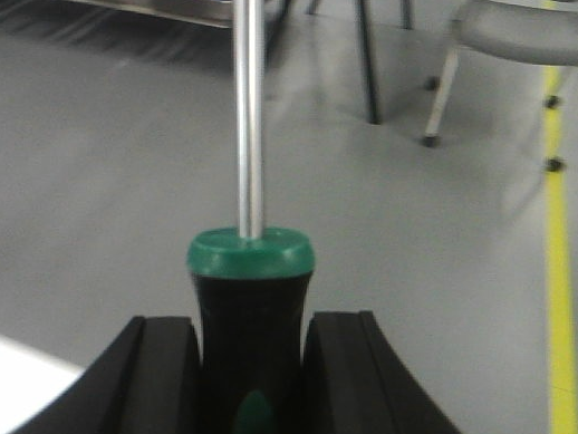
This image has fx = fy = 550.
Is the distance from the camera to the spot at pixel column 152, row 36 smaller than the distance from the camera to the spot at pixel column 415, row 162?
No.
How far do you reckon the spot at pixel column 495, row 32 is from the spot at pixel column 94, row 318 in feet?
5.2 feet.
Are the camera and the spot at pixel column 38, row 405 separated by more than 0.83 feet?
Yes.
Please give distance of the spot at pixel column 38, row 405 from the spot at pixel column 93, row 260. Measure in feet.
4.0 feet.
